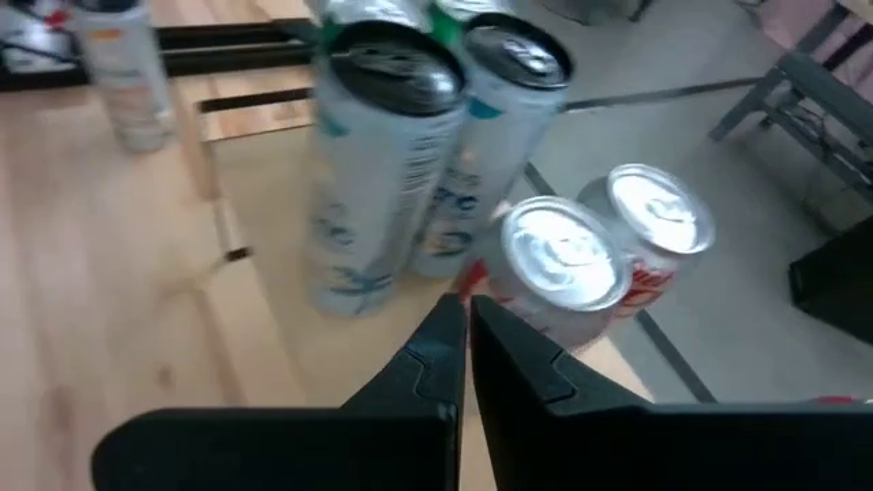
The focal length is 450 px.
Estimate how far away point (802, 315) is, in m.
1.830
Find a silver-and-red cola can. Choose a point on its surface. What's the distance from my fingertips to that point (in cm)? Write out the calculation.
Where the fingertips would meet: at (476, 317), depth ≈ 10.9 cm
Silver-and-red cola can: at (656, 217), depth ≈ 20.5 cm
Forward = object depth − fingertip depth = 20.5 − 10.9 = 9.6 cm
Right of the fingertips ≈ 9.3 cm
Down from the fingertips ≈ -3.0 cm
Straight-line distance = √(forward² + right² + down²) = √(9.6² + 9.3² + (-3.0)²) = 13.7 cm
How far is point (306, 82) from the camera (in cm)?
60.1
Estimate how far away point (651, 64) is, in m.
2.802
